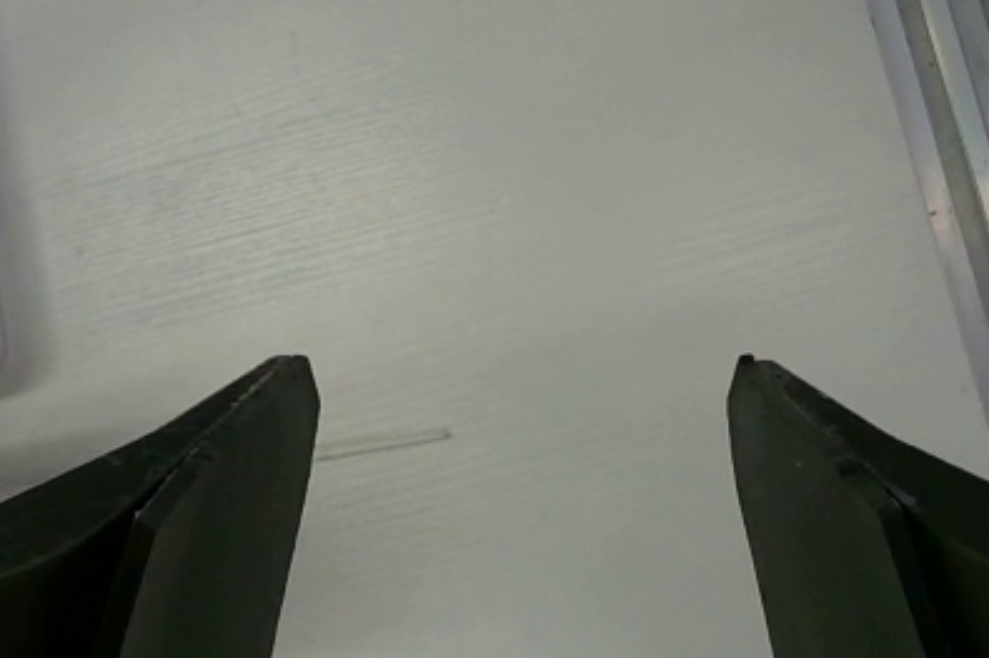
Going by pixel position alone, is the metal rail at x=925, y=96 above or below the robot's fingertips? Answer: above
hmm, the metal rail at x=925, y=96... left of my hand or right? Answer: right
